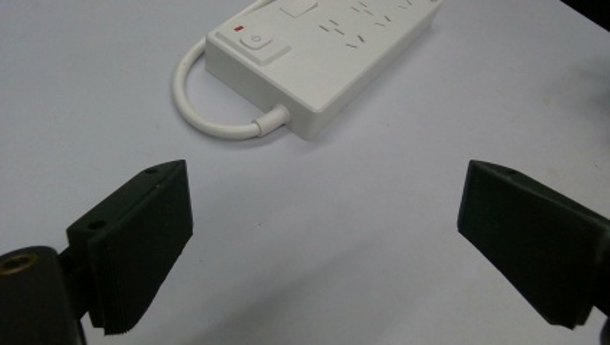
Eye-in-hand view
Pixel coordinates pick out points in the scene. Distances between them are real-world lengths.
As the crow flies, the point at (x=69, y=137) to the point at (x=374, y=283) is 0.170m.
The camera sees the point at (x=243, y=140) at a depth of 0.180m.
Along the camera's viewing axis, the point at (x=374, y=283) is 0.150m out.
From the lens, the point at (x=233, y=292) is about 0.135m away.
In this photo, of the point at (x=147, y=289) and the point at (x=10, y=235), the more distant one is the point at (x=10, y=235).
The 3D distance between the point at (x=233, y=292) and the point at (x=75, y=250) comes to 0.084m.
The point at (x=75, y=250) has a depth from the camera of 0.061m.
